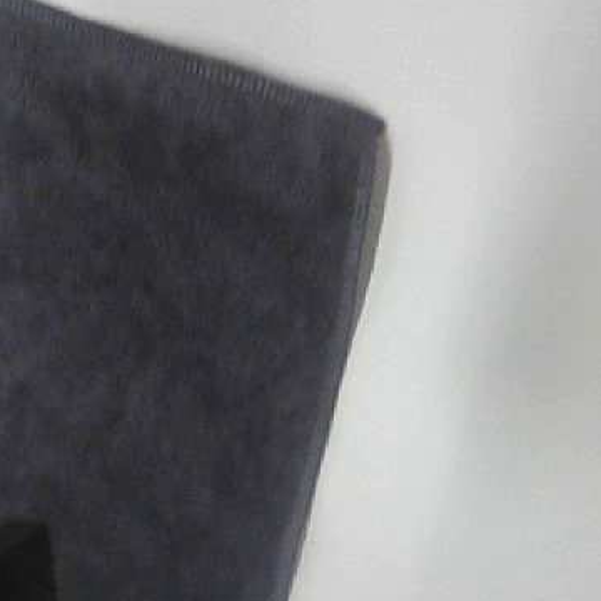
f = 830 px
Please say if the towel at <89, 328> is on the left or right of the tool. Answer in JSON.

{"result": "left"}

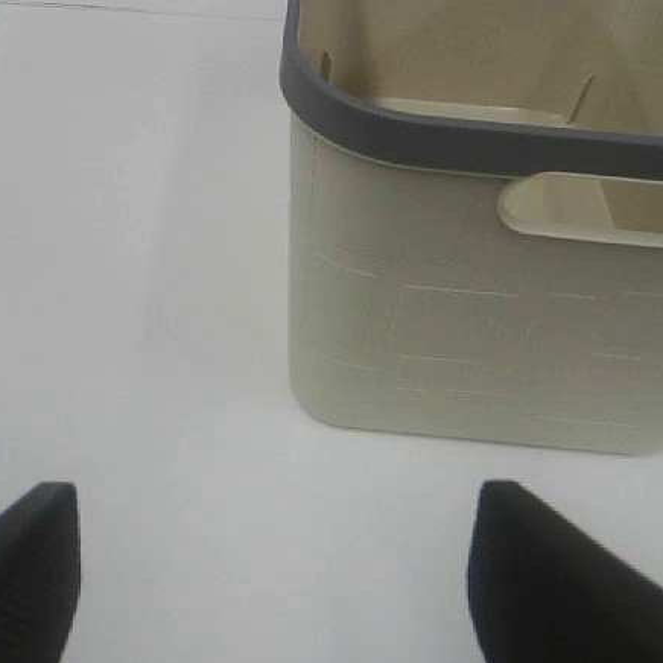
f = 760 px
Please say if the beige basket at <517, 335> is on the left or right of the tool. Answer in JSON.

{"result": "right"}

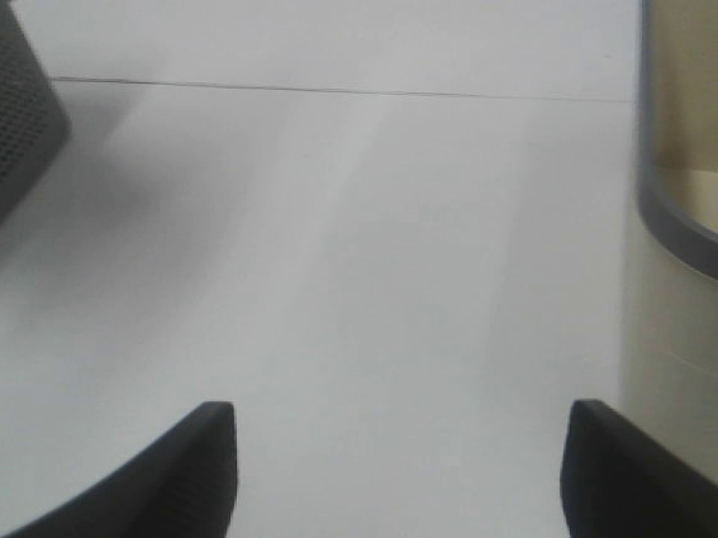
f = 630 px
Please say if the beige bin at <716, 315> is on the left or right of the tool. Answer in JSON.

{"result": "right"}

